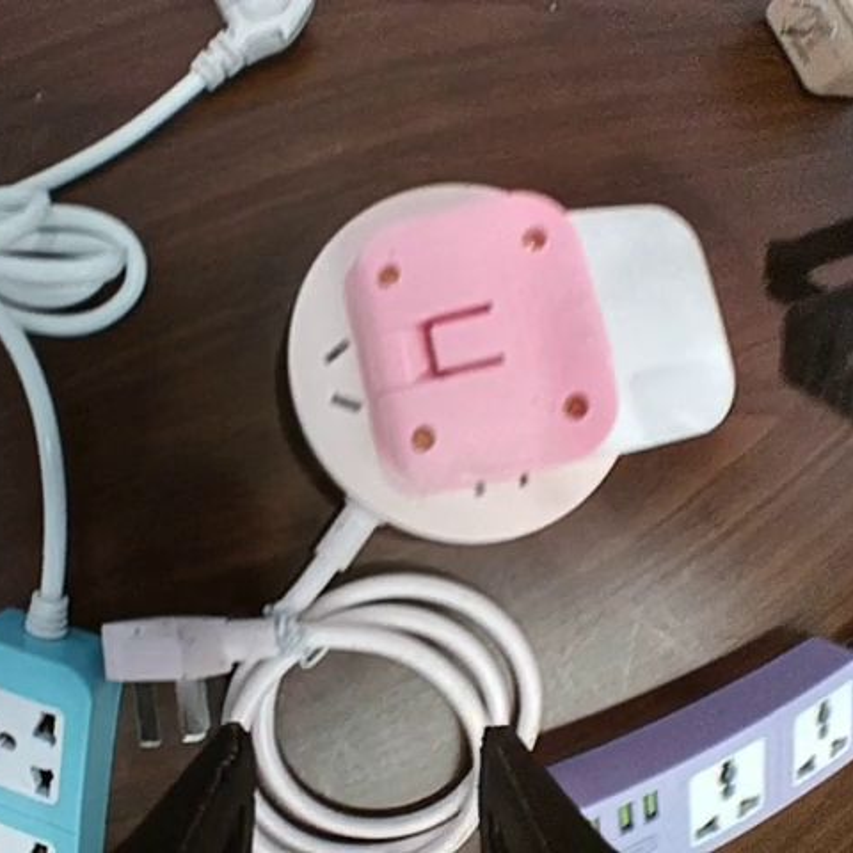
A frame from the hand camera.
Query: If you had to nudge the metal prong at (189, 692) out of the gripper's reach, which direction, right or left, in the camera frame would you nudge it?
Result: left
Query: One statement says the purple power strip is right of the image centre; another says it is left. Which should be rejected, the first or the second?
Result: the second
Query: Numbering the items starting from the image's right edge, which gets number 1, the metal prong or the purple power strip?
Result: the purple power strip
